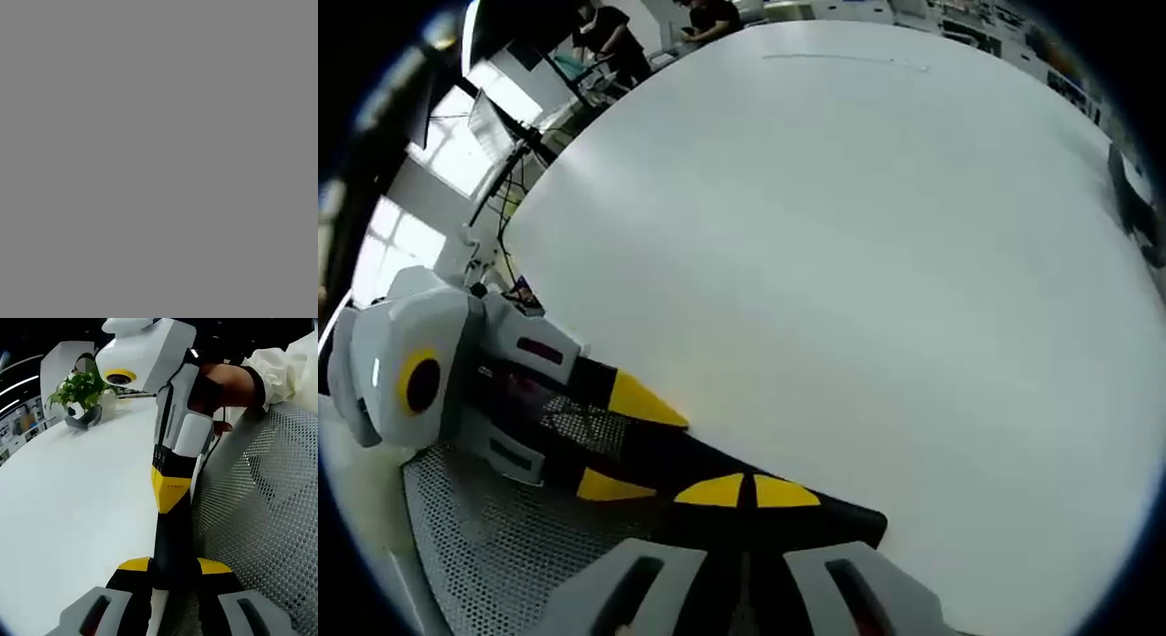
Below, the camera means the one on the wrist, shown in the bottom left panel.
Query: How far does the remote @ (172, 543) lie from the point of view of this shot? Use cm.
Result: 11.1 cm
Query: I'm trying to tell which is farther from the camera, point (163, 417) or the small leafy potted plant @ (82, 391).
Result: The small leafy potted plant @ (82, 391)
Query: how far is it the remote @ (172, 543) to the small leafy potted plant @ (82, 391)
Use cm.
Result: 67.3 cm
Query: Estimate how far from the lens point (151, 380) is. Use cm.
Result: 10.4 cm
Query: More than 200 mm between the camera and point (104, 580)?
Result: No
